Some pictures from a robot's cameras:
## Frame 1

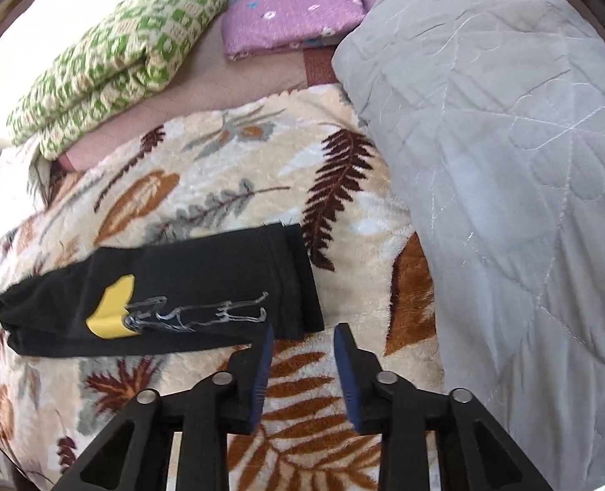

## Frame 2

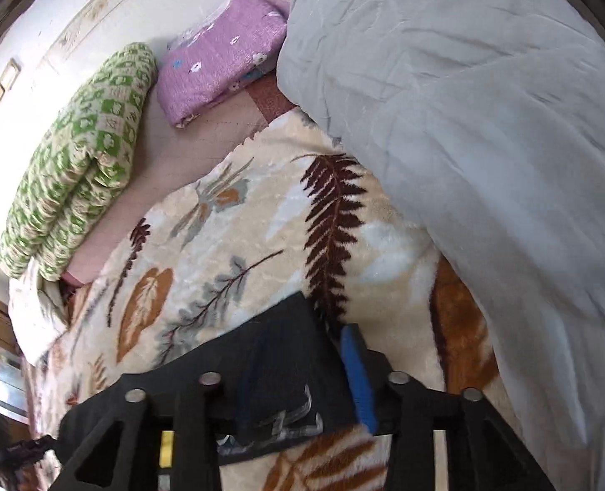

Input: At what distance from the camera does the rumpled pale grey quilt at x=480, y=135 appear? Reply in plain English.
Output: 2.8 inches from the camera.
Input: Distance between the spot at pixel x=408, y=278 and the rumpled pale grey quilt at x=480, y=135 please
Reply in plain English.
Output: Looks like 4.5 inches.
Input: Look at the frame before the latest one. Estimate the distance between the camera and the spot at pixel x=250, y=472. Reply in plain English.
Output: It's roughly 4.8 inches from the lens.
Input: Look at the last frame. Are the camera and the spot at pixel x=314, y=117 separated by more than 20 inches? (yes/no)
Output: No
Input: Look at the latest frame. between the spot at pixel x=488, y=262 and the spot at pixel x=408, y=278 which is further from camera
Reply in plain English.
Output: The spot at pixel x=408, y=278 is the more distant one.
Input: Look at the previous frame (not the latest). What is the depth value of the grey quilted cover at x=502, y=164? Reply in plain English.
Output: Looks like 3.9 inches.
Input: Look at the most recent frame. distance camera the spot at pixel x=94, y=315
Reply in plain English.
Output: It's about 14.8 inches away.
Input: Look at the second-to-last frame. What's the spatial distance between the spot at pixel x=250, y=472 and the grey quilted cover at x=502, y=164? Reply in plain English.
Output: About 9.5 inches, straight-line.
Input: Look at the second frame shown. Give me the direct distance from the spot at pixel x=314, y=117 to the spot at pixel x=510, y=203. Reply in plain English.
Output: About 9.5 inches apart.
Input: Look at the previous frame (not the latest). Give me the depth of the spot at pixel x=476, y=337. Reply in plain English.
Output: I'd estimate 4.0 inches.
